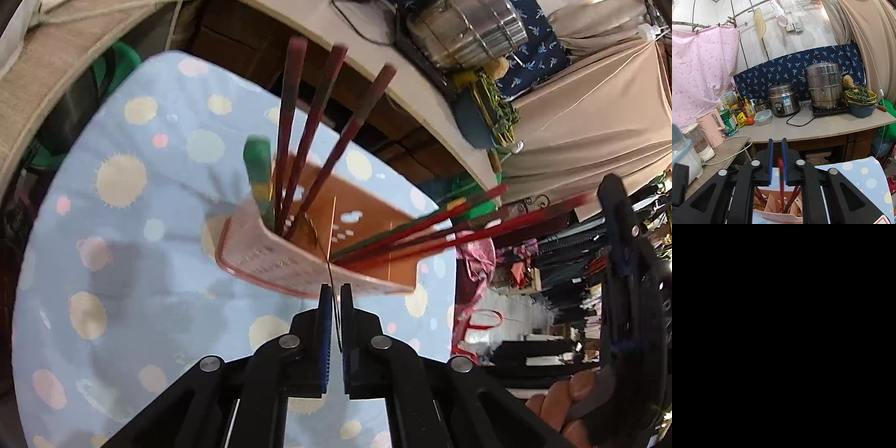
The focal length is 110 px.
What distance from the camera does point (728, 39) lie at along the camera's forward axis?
0.904 meters

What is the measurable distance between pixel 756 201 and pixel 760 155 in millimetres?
267

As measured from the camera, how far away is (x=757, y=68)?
1.069 metres

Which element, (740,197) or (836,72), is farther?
(836,72)

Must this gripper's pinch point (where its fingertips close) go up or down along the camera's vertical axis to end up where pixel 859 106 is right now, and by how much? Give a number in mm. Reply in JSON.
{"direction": "up", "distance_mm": 80}

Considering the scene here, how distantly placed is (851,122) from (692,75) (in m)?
1.246

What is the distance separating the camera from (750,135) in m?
0.743

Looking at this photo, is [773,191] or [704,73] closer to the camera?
[773,191]

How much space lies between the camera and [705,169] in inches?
16.00

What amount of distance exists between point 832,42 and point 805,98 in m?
0.748

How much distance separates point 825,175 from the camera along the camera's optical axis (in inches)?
2.60

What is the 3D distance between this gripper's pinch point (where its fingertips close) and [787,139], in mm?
497

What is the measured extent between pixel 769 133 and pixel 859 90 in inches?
26.28

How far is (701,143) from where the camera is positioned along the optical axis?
21.42 inches

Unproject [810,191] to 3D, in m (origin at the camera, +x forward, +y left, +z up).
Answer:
(0.047, -0.016, -0.045)

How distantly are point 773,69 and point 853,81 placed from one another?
2.706 feet

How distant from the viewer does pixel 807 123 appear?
0.715 m

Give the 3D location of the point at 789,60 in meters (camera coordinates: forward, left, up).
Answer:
(0.976, -0.065, 0.513)

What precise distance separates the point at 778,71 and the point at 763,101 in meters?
0.357

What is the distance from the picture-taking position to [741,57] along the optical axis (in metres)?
1.143

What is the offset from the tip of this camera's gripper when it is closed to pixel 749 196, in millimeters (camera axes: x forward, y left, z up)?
(-84, 11, -6)

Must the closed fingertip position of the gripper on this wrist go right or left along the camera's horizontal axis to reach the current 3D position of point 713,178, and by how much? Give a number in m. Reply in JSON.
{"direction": "left", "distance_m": 0.040}

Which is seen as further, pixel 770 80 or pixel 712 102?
pixel 770 80

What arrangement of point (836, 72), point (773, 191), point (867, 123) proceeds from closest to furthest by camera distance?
point (773, 191) < point (867, 123) < point (836, 72)

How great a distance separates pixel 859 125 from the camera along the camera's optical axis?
0.531 meters

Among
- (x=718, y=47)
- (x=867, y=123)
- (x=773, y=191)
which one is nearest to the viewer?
(x=773, y=191)

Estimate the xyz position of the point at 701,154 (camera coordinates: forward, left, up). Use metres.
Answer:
(0.475, 0.510, -0.261)
